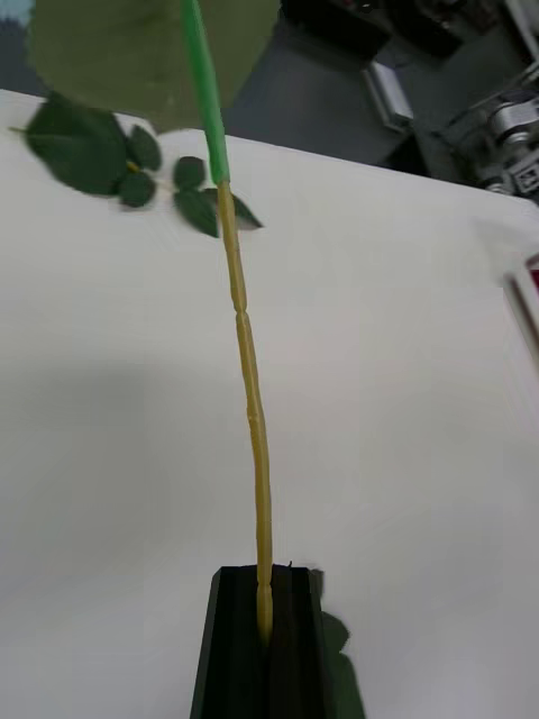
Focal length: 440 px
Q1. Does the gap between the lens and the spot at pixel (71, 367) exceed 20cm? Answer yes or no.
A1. Yes.

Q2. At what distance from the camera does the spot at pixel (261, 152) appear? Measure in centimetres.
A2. I'd estimate 53.1cm.

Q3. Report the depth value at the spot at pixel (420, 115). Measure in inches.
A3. About 110.9in.

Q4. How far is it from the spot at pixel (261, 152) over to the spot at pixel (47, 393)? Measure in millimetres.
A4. I get 386mm.

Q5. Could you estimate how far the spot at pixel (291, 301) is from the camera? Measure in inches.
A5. It's roughly 18.5in from the lens.

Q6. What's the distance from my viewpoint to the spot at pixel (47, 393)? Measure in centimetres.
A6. 30.2cm from the camera.

